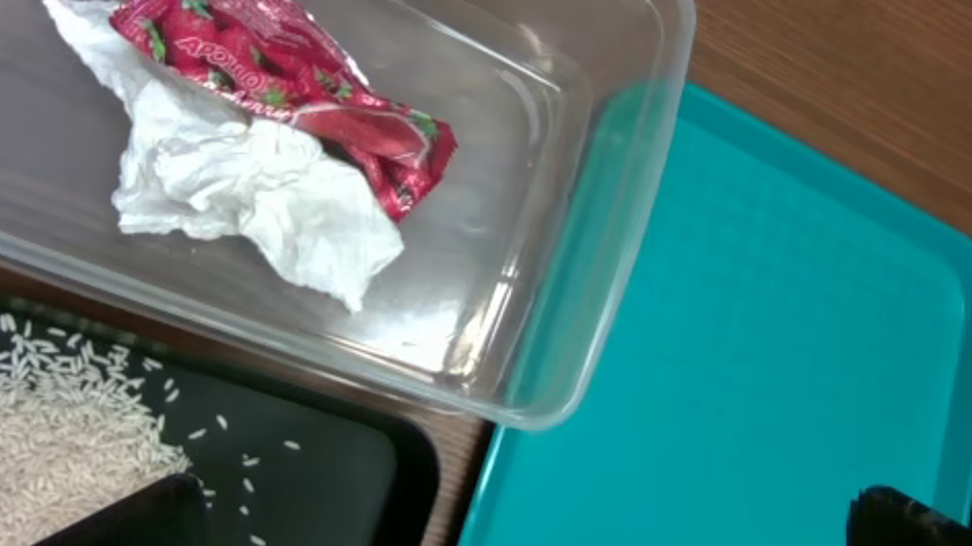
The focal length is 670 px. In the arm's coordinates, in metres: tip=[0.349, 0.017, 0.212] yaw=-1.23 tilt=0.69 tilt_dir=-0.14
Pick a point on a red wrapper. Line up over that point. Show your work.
Red wrapper: at (283, 79)
Spot straight below the gripper: (350, 416)
Error right in the picture: about -0.037 m
Error up in the picture: about 0.134 m
Picture right, in the arm's axes = (cos(yaw), sin(yaw)) = (cos(-1.23), sin(-1.23)) = (0.334, -0.942)
Picture up, in the arm's axes = (-sin(yaw), cos(yaw)) = (0.942, 0.334)
Move = error right * picture right + error up * picture up = -0.037 * (0.334, -0.942) + 0.134 * (0.942, 0.334) = (0.114, 0.080) m
New position = tip + move = (0.349, 0.017) + (0.114, 0.080) = (0.463, 0.097) m
Distance to move = sqrt(0.114^2 + 0.080^2) = 0.139 m
Already lined up (within 0.02 m)? 0.139 >= 0.02, so no
